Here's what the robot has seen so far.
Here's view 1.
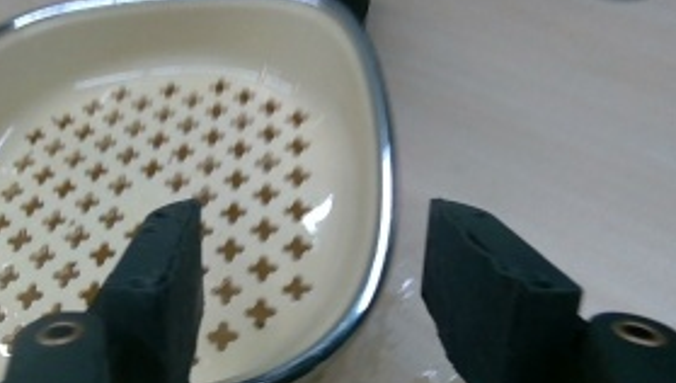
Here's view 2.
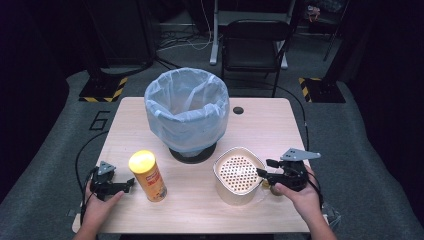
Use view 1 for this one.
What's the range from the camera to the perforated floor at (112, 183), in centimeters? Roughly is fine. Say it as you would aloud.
Sixteen centimetres.
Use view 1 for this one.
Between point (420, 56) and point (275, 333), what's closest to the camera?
Point (275, 333).
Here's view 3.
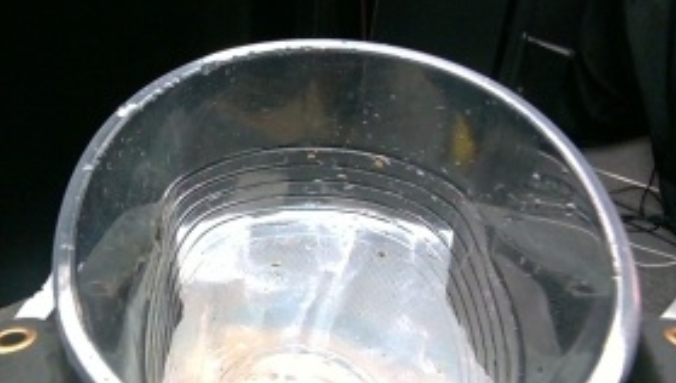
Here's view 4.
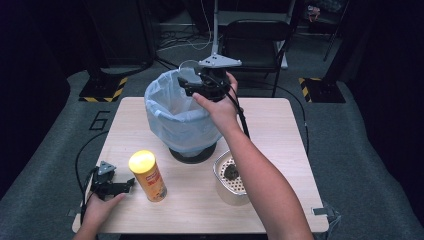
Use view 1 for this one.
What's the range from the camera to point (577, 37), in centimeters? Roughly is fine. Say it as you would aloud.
Thirty-six centimetres.
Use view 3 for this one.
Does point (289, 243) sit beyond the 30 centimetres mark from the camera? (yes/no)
No.
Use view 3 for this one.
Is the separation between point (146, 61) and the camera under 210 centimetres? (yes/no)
Yes.
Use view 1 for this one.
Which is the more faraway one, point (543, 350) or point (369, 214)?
Point (369, 214).
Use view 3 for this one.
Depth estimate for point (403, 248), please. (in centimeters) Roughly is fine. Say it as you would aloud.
Sixteen centimetres.
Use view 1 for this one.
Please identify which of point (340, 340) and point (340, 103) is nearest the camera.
Point (340, 340).
